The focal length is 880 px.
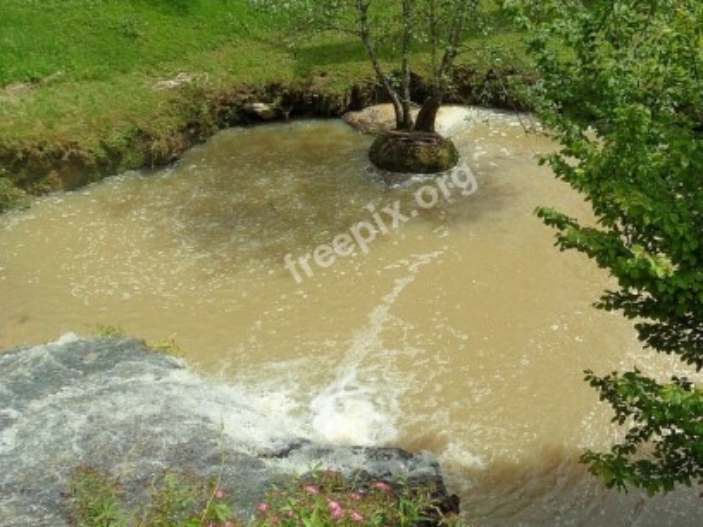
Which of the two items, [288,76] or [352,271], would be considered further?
[288,76]

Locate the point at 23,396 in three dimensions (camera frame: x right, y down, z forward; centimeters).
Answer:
(-353, 145, 989)

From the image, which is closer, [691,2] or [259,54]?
[691,2]

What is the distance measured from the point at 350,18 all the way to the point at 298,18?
1702 mm

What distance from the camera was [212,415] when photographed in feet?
31.9

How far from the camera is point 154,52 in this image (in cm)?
1863

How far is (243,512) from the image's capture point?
733cm

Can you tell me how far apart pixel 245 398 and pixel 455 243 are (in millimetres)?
5178

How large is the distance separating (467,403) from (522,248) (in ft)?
12.5

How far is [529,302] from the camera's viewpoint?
43.4 ft

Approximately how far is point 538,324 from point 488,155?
214 inches

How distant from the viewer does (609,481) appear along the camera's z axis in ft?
24.4

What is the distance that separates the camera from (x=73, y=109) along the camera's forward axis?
16.7 meters

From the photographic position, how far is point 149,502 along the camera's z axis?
7.47 metres

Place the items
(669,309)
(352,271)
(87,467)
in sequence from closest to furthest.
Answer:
(669,309)
(87,467)
(352,271)

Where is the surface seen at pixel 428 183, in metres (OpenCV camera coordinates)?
(1.44, -1.48, 16.37)

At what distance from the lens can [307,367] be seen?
12.1m

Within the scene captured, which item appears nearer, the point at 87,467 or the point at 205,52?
the point at 87,467

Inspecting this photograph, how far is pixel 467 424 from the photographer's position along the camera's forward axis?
11.2 metres

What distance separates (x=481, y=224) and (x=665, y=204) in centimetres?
843

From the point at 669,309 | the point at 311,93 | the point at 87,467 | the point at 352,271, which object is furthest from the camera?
the point at 311,93

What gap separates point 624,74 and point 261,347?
679 cm

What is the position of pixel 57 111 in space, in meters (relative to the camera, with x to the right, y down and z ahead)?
(-5.26, -2.75, 16.55)
